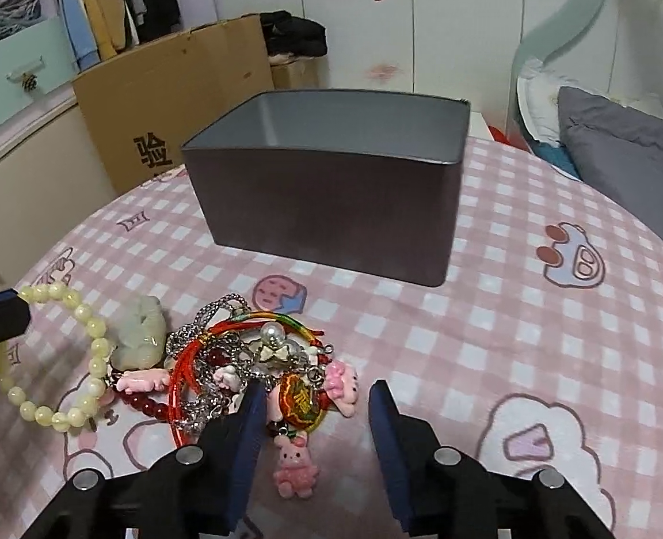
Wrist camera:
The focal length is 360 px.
Depth difference? the spot at pixel [465, 248] vs. the spot at pixel [427, 220]. Report lengths in mm. -> 43 millimetres
Could you tell me how far apart the grey tin at [329, 212] and the spot at pixel [116, 411] really are? Report lengths in mm. -> 136 millimetres
Is the spot at pixel [456, 180] more distant from the camera than 70 millimetres? Return a boolean. -> True
Next, the distance between the spot at pixel [427, 220] and the spot at pixel [456, 180]. Report lengths in mm. -> 22 millimetres
Which is at less depth: the grey tin at [329, 212] or the spot at pixel [240, 357]? -> The spot at pixel [240, 357]
